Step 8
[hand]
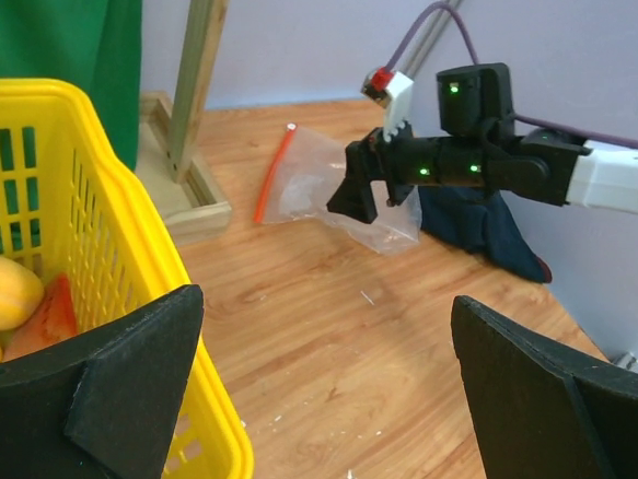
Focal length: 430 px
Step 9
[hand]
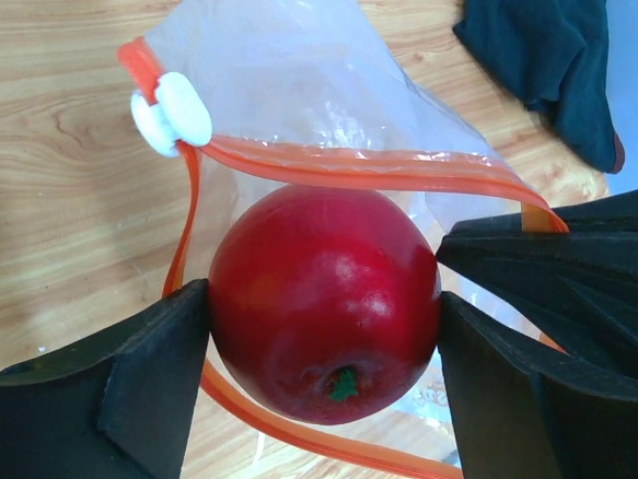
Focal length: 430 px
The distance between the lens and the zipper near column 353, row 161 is 4.9 inches.
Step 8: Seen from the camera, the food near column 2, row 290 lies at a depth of 14.4 inches.
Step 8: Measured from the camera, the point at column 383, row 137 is 19.2 inches away.
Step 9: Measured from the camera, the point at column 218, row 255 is 5.2 inches away.
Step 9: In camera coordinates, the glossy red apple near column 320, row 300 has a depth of 4.3 inches.
